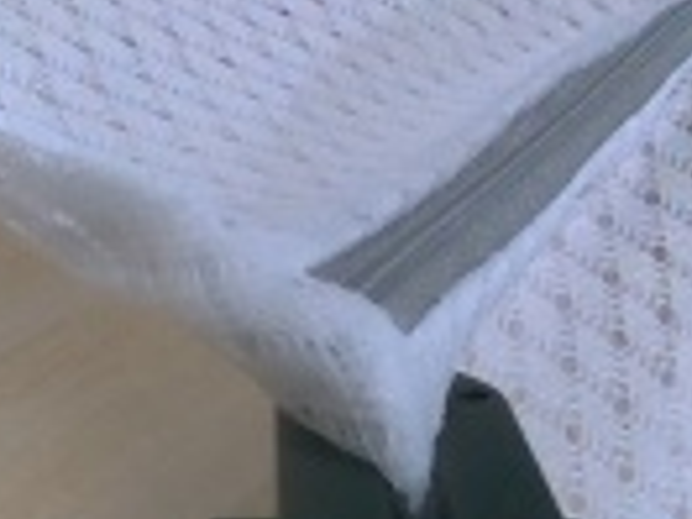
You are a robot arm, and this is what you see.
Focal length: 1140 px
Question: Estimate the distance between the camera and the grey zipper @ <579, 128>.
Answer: 14.1 cm

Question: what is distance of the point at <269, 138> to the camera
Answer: 19.5 cm

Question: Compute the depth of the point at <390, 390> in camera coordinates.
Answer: 9.4 cm

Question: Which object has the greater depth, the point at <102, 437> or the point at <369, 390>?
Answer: the point at <102, 437>

